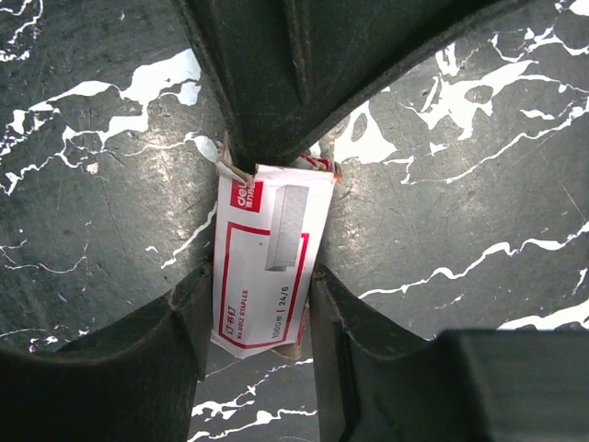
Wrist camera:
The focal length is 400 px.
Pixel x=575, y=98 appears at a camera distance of 0.142 m.
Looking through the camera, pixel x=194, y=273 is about 0.129 m away.
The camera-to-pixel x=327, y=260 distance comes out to 0.153 m.
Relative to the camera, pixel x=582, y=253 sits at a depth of 0.158 m.
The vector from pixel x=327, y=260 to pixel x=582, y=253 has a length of 0.101 m.
